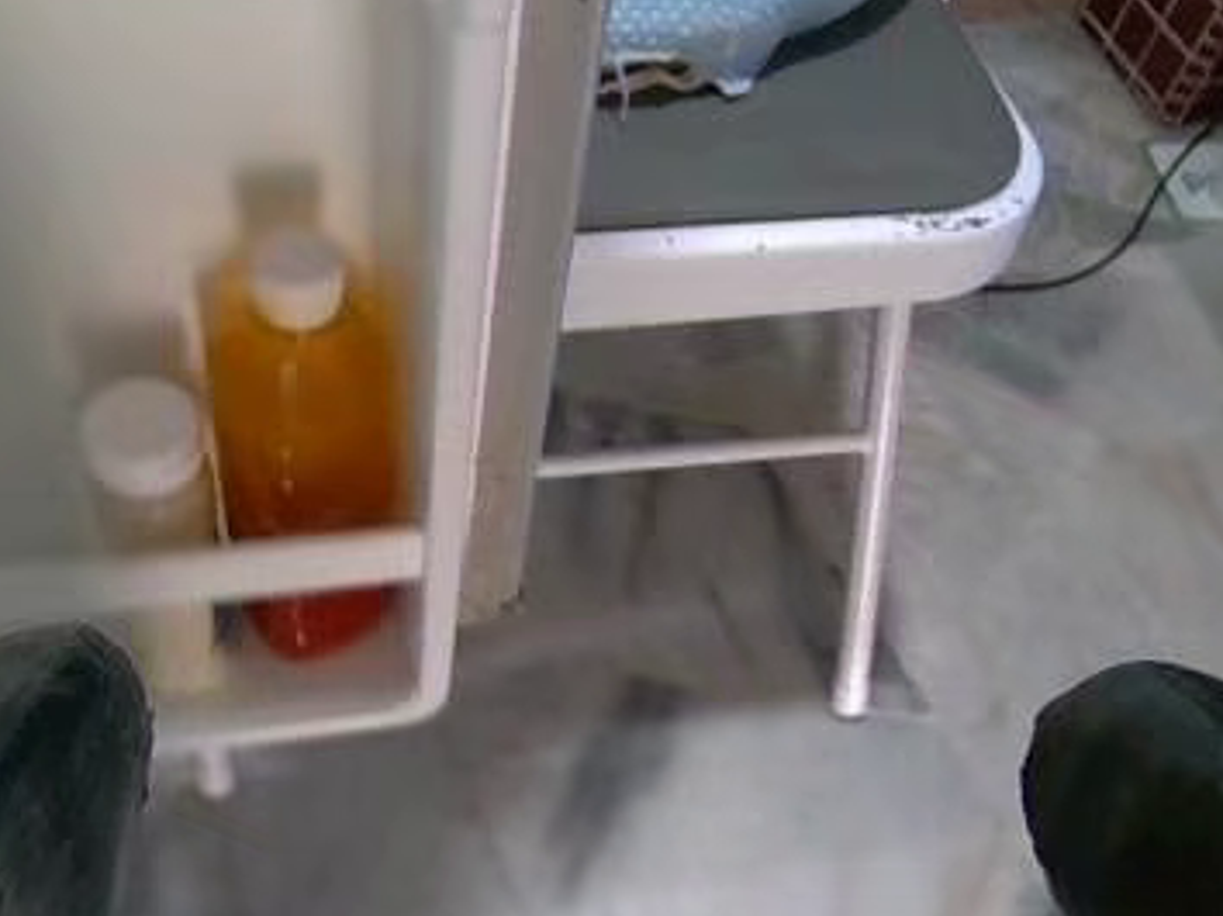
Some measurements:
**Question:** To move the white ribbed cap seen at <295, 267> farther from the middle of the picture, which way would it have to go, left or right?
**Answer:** left

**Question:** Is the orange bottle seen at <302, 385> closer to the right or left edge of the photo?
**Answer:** left

